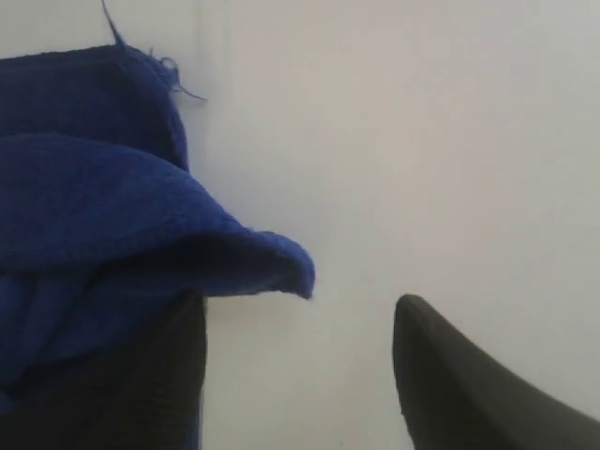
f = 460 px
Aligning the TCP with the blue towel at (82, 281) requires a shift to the left.
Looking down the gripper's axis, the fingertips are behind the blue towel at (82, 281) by 4 cm.
